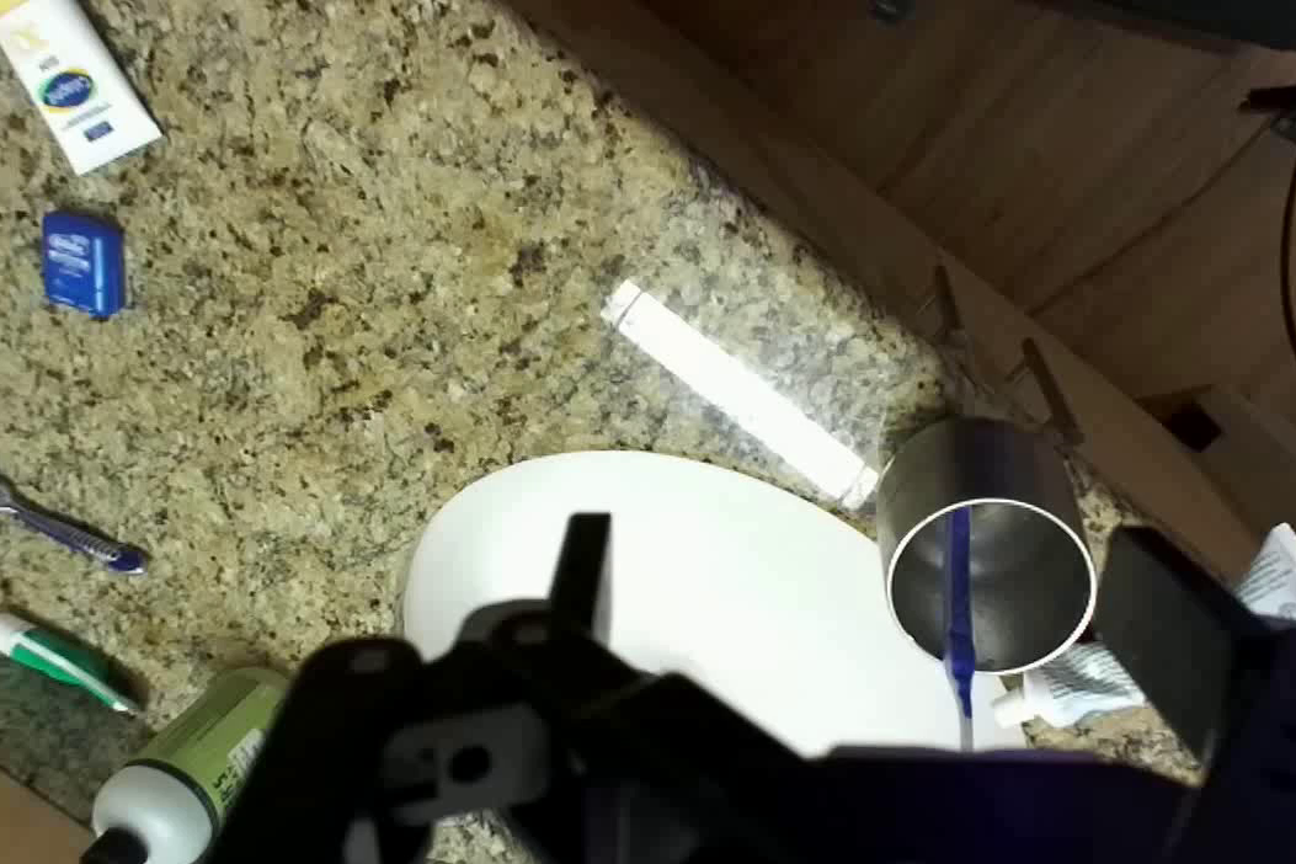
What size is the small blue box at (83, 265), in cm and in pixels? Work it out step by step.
Real span ~ 5.3 cm
Edge pixels: (83, 216), (83, 310)
Span in pixels = 310 - 216 = 94 px
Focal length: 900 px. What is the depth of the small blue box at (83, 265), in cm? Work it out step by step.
Distance = focal length * real span / span in pixels = 900 * 5.3 / 94 = 50.7 cm
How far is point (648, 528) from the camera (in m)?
0.512
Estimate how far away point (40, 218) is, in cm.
51.3
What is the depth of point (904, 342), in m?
0.441
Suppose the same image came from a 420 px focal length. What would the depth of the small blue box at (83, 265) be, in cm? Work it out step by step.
Distance = focal length * real span / span in pixels = 420 * 5.3 / 94 = 23.7 cm
